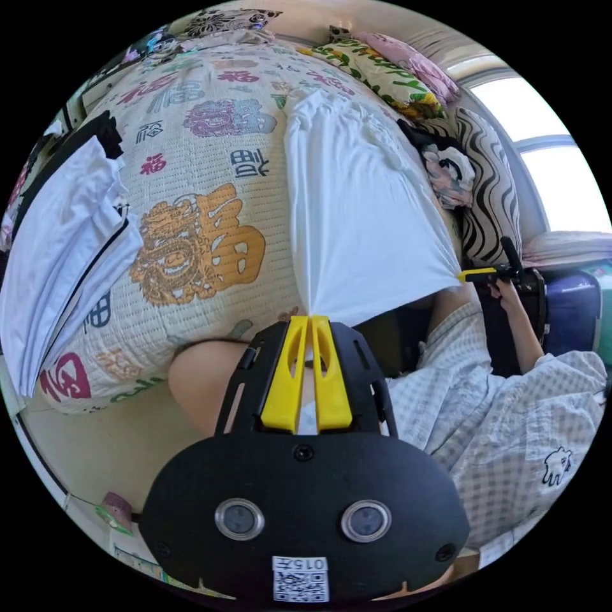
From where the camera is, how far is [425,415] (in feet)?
0.803

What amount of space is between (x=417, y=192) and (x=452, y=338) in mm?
438

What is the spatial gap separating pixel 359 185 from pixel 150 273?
39.9 centimetres

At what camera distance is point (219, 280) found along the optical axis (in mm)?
216

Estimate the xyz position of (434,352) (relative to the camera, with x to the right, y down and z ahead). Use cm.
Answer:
(31.0, 9.9, 37.0)

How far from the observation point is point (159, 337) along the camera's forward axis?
17.6 centimetres

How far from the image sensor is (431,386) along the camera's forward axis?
286 millimetres

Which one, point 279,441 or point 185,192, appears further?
point 185,192

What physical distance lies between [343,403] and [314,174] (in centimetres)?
34.5

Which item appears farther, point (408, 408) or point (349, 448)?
point (408, 408)

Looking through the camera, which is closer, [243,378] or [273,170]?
[243,378]

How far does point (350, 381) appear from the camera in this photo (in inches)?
2.95

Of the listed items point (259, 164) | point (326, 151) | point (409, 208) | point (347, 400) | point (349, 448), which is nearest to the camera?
point (349, 448)

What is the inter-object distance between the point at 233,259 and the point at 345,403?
8.85 inches

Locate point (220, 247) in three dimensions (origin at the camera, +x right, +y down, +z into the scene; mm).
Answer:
(-121, -87, 217)

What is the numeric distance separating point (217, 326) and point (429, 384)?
38.9 centimetres

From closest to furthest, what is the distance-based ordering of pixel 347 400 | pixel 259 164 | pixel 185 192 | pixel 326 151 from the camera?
1. pixel 347 400
2. pixel 185 192
3. pixel 259 164
4. pixel 326 151

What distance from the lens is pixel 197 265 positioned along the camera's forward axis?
0.672ft

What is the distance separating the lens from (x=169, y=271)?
18.8cm

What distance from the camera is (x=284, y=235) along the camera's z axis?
9.95 inches

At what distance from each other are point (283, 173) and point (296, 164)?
29 millimetres

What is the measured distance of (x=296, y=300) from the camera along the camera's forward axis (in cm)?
26.5

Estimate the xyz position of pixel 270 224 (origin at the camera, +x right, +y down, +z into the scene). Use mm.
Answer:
(-57, -131, 245)
